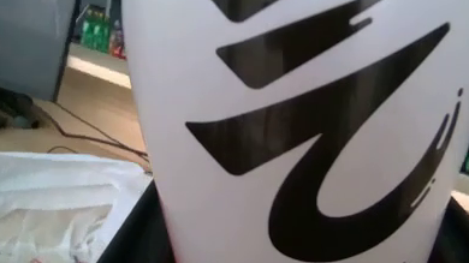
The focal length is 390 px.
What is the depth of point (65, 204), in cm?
42.3
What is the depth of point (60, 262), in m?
0.38
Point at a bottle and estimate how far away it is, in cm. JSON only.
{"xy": [313, 141], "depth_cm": 5.9}
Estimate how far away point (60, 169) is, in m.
0.42
